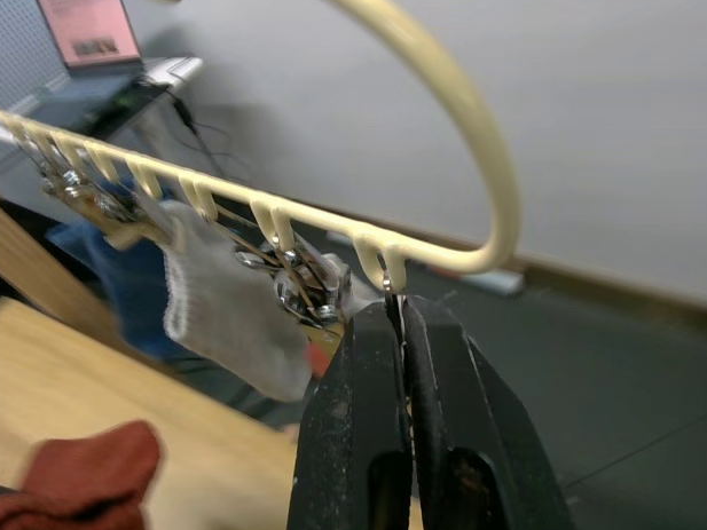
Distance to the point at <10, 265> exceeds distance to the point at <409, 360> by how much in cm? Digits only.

40.9

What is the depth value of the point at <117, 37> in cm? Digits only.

99.0

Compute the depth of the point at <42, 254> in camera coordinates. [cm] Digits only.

51.1

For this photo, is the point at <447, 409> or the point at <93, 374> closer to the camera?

point at <447, 409>

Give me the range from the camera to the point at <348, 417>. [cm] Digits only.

6.4

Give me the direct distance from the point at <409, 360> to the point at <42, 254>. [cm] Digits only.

56.5

